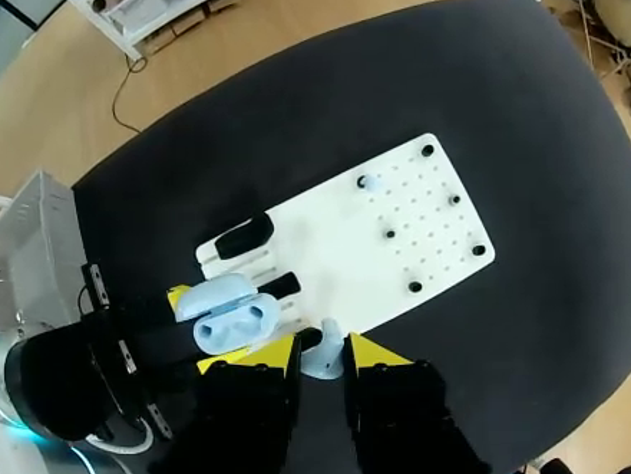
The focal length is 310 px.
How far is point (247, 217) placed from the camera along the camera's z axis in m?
0.33

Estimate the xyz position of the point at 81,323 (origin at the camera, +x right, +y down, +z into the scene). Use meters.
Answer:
(-0.165, 0.062, 0.160)

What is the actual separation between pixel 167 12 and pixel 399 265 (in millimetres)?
1577

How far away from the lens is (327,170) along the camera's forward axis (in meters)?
0.32

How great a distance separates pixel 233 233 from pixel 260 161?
0.299 ft

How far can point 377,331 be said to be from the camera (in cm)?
30.5

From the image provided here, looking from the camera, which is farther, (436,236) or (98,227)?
(98,227)

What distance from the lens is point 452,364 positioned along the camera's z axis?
11.57 inches

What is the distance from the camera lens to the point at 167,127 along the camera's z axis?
352 millimetres

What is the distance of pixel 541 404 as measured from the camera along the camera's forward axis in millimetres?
272

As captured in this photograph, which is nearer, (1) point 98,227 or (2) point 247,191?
(2) point 247,191

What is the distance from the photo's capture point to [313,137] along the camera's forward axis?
329mm

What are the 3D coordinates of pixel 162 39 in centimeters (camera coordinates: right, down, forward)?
(-81.5, -101.3, 118.6)

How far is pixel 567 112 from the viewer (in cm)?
28.9

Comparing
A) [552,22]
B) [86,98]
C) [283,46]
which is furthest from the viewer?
[86,98]

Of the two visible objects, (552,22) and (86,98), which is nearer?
(552,22)

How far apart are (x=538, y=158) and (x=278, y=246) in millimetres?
332

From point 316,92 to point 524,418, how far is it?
498 millimetres

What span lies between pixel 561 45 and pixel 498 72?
0.593 feet

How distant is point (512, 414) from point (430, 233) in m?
0.27

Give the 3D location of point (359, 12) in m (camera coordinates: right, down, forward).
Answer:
(0.186, -1.029, 1.103)

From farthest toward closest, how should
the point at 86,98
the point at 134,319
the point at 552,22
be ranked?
the point at 86,98, the point at 552,22, the point at 134,319

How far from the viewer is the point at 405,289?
29.9cm
